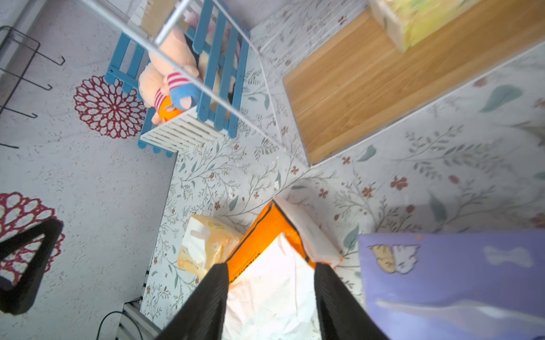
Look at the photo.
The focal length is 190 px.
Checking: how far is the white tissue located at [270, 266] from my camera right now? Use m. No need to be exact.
0.22
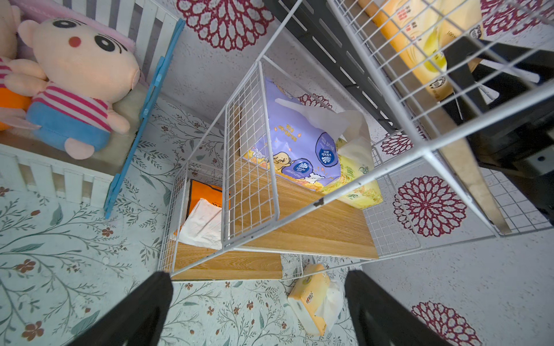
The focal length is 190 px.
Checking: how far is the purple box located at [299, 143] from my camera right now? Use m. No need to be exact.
0.23
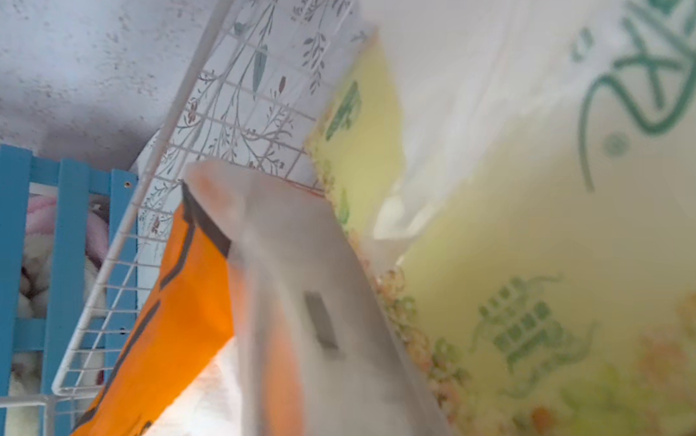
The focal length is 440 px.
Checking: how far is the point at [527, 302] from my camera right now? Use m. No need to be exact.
0.07
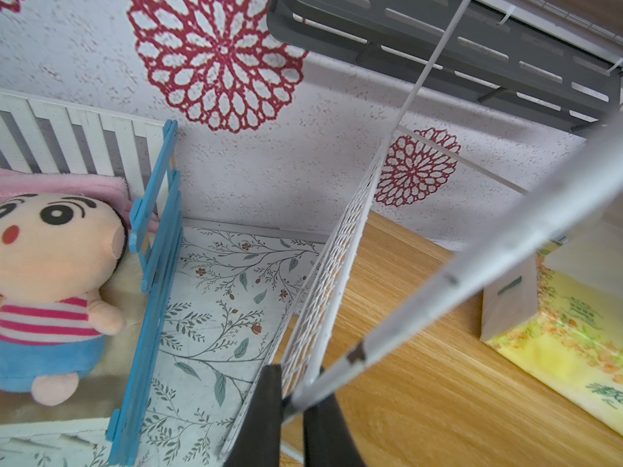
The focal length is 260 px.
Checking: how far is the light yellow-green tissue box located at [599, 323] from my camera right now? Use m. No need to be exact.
0.17
